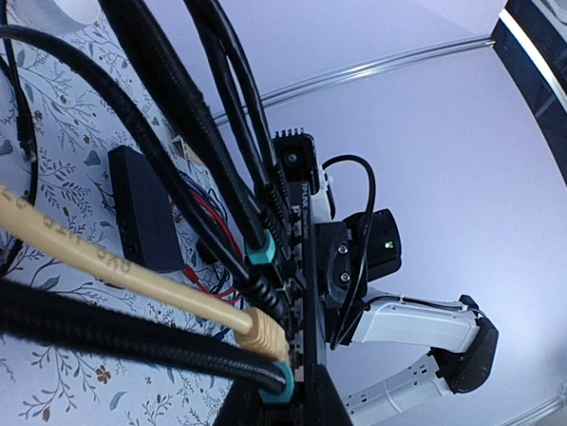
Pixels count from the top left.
Please compare the surface at (x=388, y=384) and the surface at (x=17, y=180) and say which is nearer to the camera. Answer in JSON.
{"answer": "surface at (x=17, y=180)"}
Tell me the distance from the camera to the surface at (x=111, y=379). [centimeters] Answer in JSON.
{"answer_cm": 24.7}
Camera distance of the surface at (x=44, y=168), in centimeters? Answer in JSON.
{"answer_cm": 24.7}
I'm trying to tell which is farther from the camera, the surface at (x=484, y=251) or the surface at (x=16, y=148). Answer in JSON.
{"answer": "surface at (x=484, y=251)"}
Estimate how far from the lens the surface at (x=451, y=206) is. [centimeters] Answer in JSON.
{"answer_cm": 73.6}
